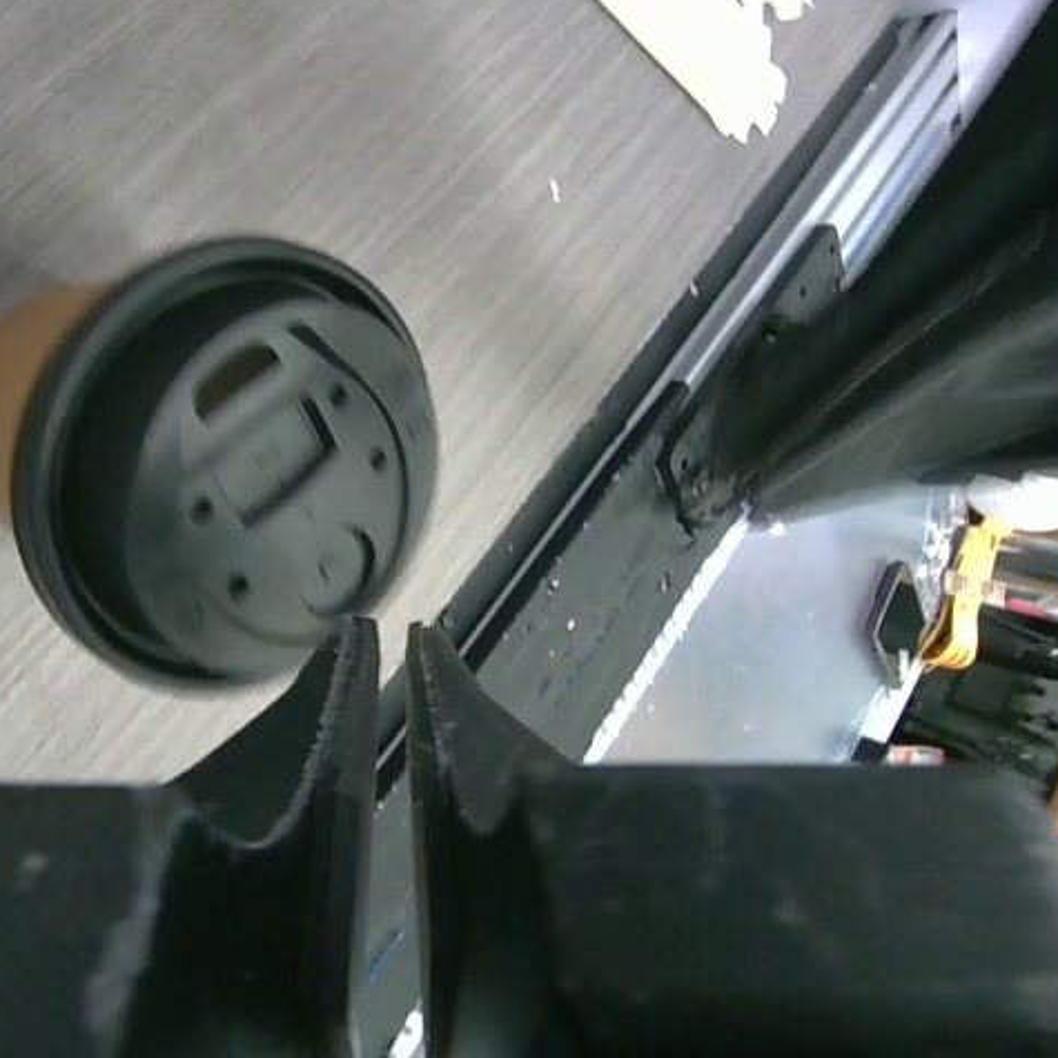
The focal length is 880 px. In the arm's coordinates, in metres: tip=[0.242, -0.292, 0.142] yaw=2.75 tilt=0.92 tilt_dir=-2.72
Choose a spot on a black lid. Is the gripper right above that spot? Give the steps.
Black lid: at (223, 455)
Going straight down, the gripper lands at: (294, 596)
Error right in the picture: about -0.014 m
Error up in the picture: about 0.030 m
Picture right, in the arm's axes = (cos(yaw), sin(yaw)) = (cos(2.75), sin(2.75)) = (-0.924, 0.382)
Picture up, in the arm's axes = (-sin(yaw), cos(yaw)) = (-0.382, -0.924)
Move = error right * picture right + error up * picture up = -0.014 * (-0.924, 0.382) + 0.030 * (-0.382, -0.924) = (0.001, -0.033) m
Goal = tip + move = (0.242, -0.292) + (0.001, -0.033) = (0.243, -0.325) m
Length of the move = sqrt(0.001^2 + (-0.033)^2) = 0.033 m
Lined up (within 0.02 m)? 0.033 >= 0.02, so no
